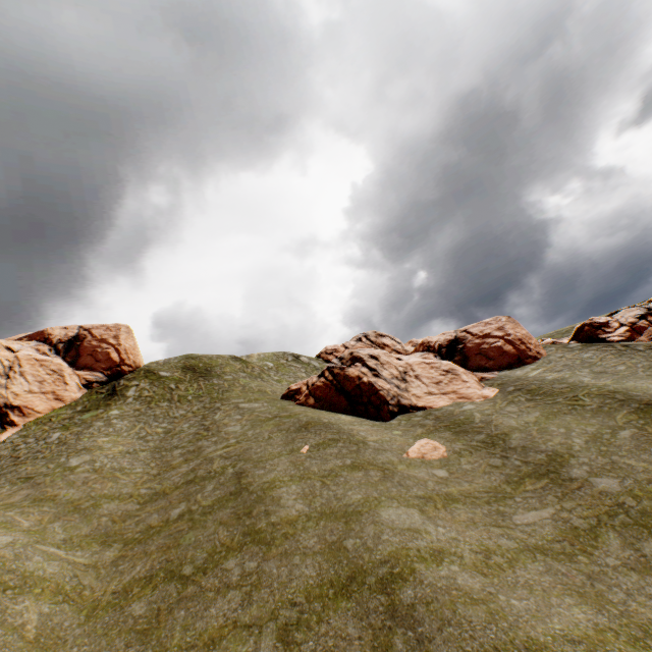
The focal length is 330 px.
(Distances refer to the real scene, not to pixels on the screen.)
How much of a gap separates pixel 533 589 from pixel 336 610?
5.73 meters

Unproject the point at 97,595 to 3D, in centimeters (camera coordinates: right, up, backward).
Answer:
(-821, -967, -1170)

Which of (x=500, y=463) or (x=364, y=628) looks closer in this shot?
(x=364, y=628)

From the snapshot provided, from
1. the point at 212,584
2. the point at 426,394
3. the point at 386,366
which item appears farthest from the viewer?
the point at 386,366

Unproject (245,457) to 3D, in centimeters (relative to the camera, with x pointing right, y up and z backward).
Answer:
(-489, -797, -1970)

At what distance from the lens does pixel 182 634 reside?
31.6 ft

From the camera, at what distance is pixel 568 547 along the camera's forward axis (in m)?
11.1

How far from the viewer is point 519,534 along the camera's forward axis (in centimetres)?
1199

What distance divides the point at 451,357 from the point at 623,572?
79.6ft

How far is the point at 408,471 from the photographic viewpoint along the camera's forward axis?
16.6 meters

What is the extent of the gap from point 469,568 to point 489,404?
14805 millimetres

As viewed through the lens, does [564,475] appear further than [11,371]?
No

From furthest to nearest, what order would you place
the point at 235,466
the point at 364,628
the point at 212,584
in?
the point at 235,466 > the point at 212,584 > the point at 364,628

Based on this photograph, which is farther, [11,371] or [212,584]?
[11,371]

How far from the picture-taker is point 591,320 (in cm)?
3447

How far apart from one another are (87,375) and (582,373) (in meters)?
50.2

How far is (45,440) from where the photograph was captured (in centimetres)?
2686

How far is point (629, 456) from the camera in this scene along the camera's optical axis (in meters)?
14.3

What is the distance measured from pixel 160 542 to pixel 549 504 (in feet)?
53.2

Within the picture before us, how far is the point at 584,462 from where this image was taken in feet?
48.4

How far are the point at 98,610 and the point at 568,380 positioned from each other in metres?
28.4

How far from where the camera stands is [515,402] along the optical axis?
73.0 feet

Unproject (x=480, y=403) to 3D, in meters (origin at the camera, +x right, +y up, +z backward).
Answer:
(11.20, -5.66, -23.66)
